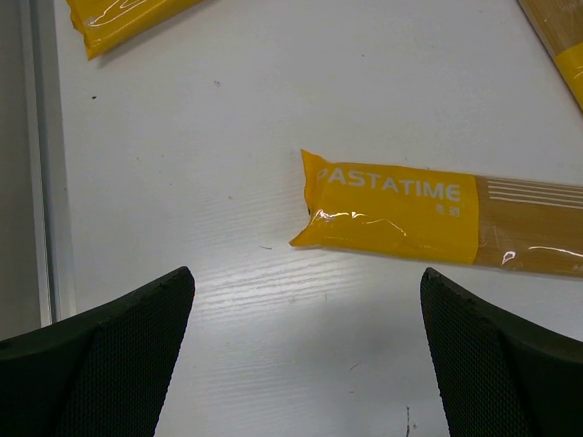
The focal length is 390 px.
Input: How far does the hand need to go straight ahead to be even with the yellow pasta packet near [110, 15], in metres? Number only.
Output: 0.303
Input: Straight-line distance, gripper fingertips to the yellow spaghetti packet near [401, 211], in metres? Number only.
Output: 0.191
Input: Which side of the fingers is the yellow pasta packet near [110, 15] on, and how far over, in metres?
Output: left: 0.193
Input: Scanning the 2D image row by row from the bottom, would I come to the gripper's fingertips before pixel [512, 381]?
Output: no
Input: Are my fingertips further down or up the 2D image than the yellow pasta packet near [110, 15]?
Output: down
